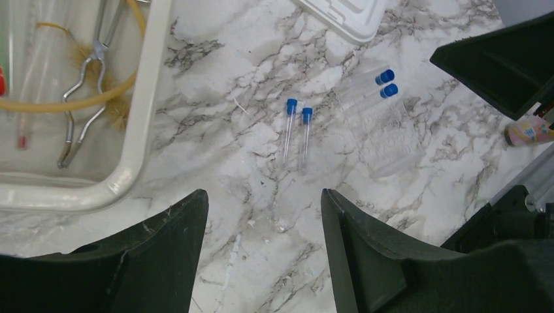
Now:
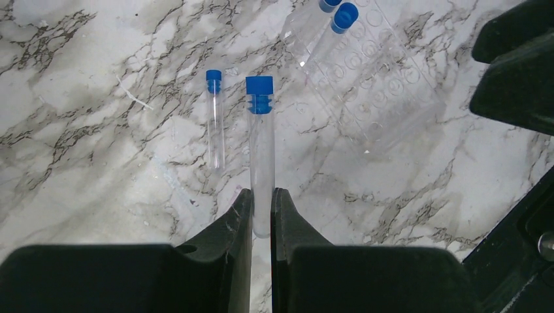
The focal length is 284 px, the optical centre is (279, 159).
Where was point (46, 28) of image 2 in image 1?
[192, 45]
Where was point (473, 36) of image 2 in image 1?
[441, 118]
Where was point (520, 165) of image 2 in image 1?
[460, 206]
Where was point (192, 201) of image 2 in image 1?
[262, 183]
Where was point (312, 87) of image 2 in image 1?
[347, 125]
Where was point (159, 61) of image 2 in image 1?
[258, 84]
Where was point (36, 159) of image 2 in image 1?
[166, 129]
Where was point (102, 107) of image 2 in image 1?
[217, 105]
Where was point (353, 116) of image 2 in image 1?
[369, 150]
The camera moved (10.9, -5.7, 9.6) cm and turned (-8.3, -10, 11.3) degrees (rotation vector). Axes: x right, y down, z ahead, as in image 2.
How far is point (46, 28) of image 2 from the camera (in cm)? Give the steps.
In image 1: (192, 45)
Lens distortion: small
Corrected for the turn = (192, 45) rotated by (8.3, 10, -11.3) degrees = (215, 16)
Shift in x = 215 - 46 = 169 px
Pixels from centre = 215 - 279 = -64 px
Depth = (focal length · move right - pixels from centre · move ahead) / shift = (284 · 10.9 - (-64) · 9.6) / 169 = (3095.6 - (-614.4)) / 169 = 3710 / 169 = 22.0 cm
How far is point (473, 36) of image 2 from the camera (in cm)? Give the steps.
In image 1: (441, 118)
Lens distortion: small
Corrected for the turn = (441, 118) rotated by (8.3, 10, -11.3) degrees = (506, 24)
Shift in x = 506 - 473 = 33 px
Pixels from centre = 506 - 279 = 227 px
Depth = (focal length · move right - pixels from centre · move ahead) / shift = (284 · 10.9 - 227 · 9.6) / 33 = (3095.6 - 2179.2) / 33 = 916.4 / 33 = 27.8 cm
